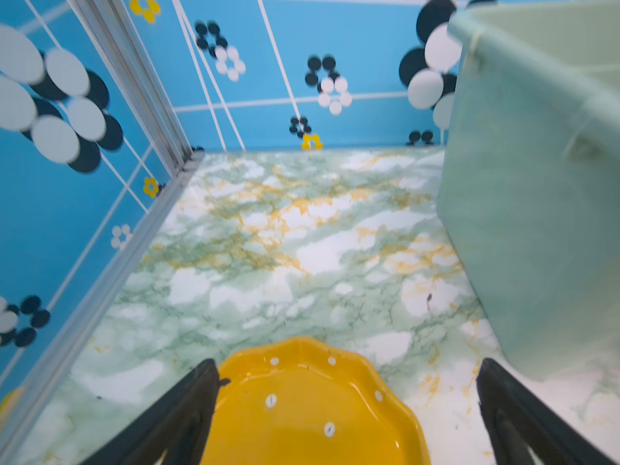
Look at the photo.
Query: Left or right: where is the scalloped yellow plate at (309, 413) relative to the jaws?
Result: Left for the scalloped yellow plate at (309, 413).
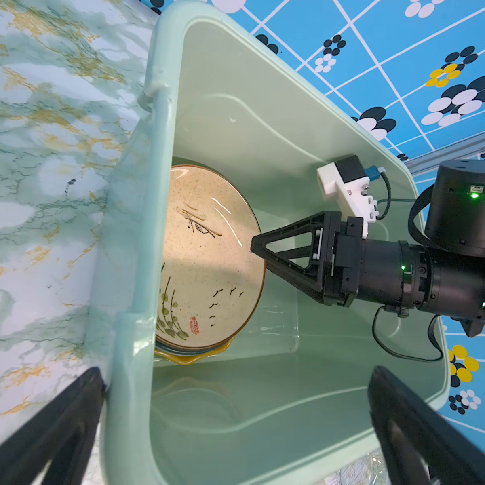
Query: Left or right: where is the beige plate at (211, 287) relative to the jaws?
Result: Left for the beige plate at (211, 287).
